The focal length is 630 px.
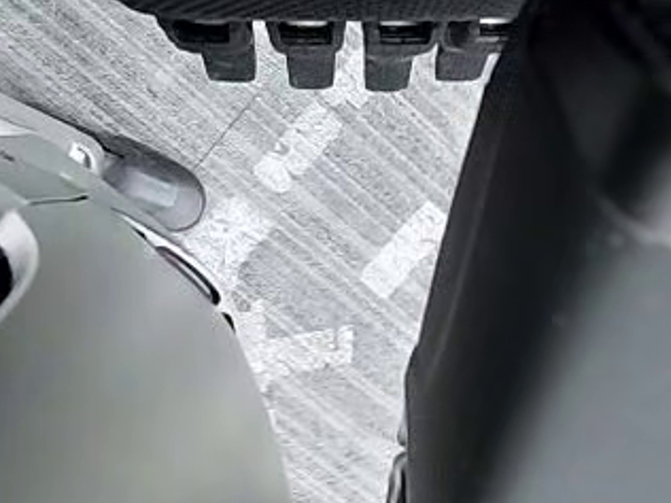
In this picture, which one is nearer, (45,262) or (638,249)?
(638,249)

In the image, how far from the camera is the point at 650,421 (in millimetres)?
49

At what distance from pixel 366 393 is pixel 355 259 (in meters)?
0.150

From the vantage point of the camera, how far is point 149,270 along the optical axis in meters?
0.114

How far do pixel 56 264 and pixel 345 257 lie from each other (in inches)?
22.79

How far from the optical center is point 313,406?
697 mm

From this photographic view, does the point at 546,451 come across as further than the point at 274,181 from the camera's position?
No

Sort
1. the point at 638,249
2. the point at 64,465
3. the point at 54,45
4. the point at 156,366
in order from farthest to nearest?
the point at 54,45
the point at 156,366
the point at 64,465
the point at 638,249

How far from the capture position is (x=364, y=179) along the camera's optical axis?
2.137 ft

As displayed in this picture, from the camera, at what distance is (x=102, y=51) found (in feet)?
1.882

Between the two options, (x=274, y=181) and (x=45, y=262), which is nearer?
(x=45, y=262)

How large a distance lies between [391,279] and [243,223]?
17.0 centimetres

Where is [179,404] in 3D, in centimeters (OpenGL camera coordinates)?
(-2.0, -1.9, -8.3)

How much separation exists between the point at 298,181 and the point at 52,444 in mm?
580

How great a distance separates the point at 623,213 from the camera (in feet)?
0.136

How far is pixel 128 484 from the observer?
0.222ft

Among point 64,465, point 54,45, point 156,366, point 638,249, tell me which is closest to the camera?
point 638,249

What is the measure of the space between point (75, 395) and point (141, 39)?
57.2cm

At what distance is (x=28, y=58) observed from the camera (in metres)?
0.563

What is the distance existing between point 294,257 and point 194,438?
1.882 feet

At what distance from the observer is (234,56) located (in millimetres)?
111

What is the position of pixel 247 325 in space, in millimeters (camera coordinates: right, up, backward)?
(-90, -74, -660)

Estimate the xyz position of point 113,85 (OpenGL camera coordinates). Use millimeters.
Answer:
(-206, 155, -582)
